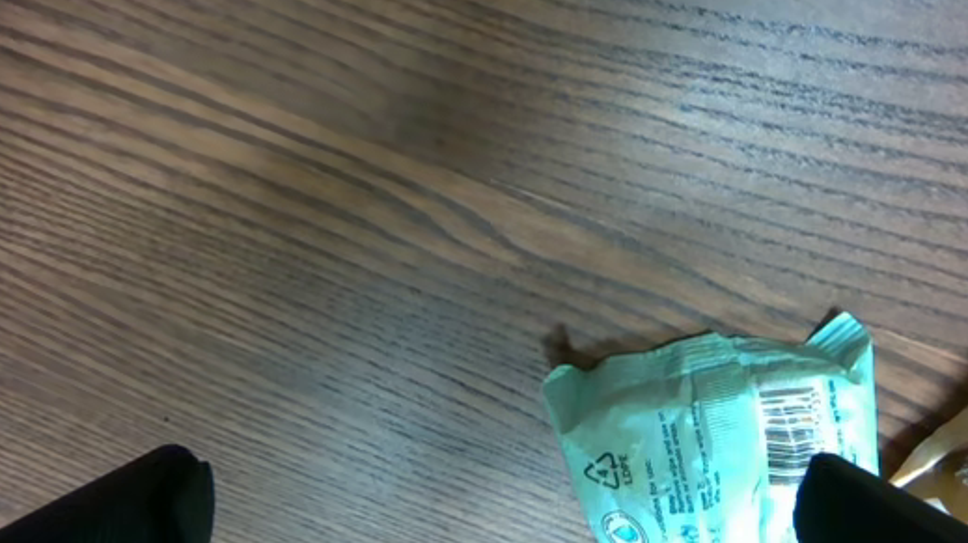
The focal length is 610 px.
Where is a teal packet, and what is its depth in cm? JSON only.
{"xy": [696, 422], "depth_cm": 14.6}
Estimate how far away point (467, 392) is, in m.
0.174
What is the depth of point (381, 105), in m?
0.154
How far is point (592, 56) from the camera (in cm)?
14.5
